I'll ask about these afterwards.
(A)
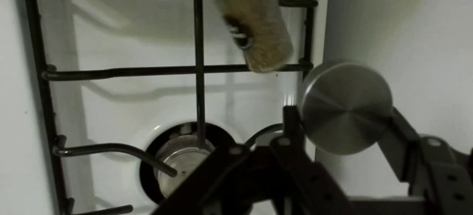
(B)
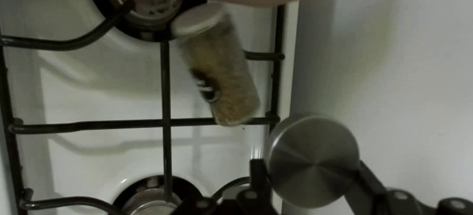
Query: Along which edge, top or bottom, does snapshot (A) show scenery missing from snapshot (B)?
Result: bottom
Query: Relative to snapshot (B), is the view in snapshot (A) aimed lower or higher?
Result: lower
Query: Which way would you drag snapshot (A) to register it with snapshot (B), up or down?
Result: down
